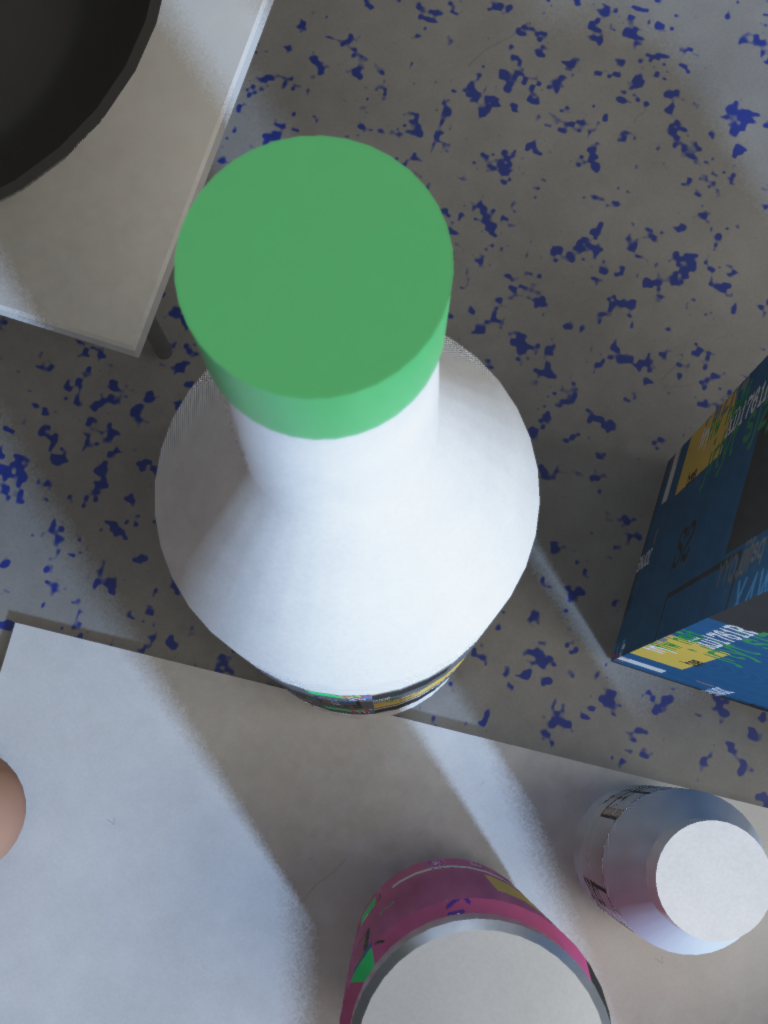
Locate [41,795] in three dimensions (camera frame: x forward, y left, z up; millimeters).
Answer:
(417, 114, -94)

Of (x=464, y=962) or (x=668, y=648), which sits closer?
(x=464, y=962)

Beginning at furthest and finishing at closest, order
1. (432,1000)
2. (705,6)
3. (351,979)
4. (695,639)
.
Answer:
(705,6), (695,639), (351,979), (432,1000)

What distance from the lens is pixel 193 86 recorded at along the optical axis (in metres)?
0.37

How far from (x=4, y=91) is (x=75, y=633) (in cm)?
17.7

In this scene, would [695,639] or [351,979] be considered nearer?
[351,979]

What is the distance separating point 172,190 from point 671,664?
0.680 feet

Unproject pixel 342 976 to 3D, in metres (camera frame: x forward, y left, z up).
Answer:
(0.406, 0.013, -0.151)

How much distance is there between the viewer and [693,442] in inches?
15.74

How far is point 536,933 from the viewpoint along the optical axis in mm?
268

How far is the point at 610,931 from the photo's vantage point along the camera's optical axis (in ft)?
1.34

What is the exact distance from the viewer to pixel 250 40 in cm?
36.9

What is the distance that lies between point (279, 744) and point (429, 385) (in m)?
0.28

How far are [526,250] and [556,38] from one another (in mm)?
87

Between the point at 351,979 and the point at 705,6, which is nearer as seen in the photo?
the point at 351,979

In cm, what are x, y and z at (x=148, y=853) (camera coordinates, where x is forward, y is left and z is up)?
(41.3, 7.8, -11.3)

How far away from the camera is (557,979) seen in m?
0.27

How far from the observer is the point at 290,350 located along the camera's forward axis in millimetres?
132

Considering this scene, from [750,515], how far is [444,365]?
0.11 m

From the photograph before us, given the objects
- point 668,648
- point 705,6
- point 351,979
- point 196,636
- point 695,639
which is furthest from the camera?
point 705,6

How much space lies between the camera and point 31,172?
32.0 cm

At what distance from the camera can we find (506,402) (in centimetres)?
24.4

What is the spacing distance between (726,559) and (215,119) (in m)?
0.19
